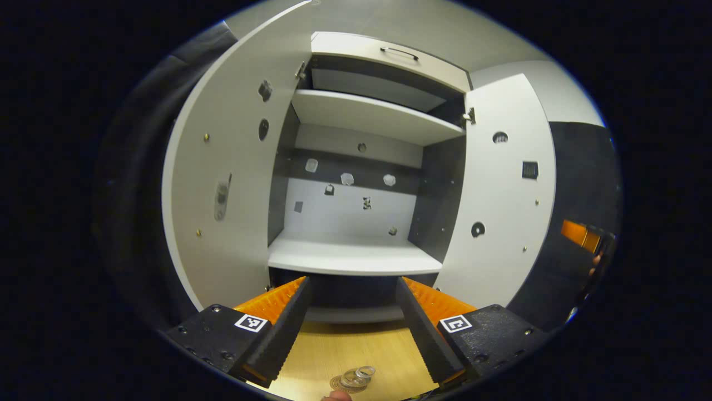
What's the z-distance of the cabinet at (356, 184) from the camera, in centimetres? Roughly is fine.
61 cm

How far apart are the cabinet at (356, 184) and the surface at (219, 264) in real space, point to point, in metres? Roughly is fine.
0.51 m

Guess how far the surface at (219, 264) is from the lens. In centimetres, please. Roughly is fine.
14 cm

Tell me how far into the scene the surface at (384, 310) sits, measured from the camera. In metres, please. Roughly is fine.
0.44 m

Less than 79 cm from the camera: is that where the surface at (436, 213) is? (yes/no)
yes

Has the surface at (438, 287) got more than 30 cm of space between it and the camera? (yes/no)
yes

